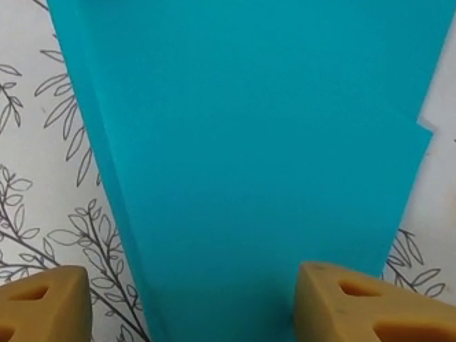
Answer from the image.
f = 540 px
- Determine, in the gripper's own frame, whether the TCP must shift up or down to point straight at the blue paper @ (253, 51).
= up
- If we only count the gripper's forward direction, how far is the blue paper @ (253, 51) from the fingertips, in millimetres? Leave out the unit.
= 33
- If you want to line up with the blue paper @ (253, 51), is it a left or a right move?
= right
